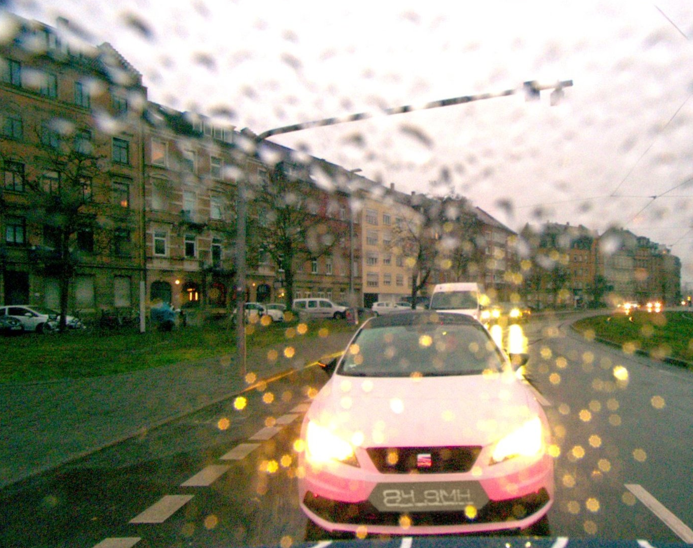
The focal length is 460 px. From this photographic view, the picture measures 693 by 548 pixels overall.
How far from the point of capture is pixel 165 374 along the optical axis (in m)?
11.1

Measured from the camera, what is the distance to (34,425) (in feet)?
22.7

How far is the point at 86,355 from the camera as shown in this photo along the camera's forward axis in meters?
15.2

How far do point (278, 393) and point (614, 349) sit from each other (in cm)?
1065

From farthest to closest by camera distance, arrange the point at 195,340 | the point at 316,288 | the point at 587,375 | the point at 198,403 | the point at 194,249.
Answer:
the point at 316,288
the point at 194,249
the point at 195,340
the point at 587,375
the point at 198,403

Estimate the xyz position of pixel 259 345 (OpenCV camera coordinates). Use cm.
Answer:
(-310, 273, 1783)

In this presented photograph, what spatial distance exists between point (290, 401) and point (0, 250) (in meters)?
31.6

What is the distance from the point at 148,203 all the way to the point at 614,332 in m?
35.0

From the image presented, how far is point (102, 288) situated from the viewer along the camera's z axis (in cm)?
3658

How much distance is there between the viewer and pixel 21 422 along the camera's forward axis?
23.2 ft

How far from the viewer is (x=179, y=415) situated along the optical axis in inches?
298

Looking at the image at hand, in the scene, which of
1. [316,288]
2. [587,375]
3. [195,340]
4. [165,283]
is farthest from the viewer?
[316,288]

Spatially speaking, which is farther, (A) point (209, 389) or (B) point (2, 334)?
(B) point (2, 334)

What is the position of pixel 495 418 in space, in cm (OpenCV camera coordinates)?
(106, 101, 302)

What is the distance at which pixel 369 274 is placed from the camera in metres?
59.8

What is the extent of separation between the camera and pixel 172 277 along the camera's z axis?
4049cm

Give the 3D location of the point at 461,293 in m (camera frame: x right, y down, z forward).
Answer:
(4.61, 0.77, 17.44)

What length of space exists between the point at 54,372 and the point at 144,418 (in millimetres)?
5810

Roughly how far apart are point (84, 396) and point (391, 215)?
57.4 meters

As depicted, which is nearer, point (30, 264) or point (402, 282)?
point (30, 264)

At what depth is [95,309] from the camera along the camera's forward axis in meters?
36.2

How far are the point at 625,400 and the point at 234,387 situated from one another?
24.0 ft

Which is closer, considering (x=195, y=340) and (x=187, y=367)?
(x=187, y=367)
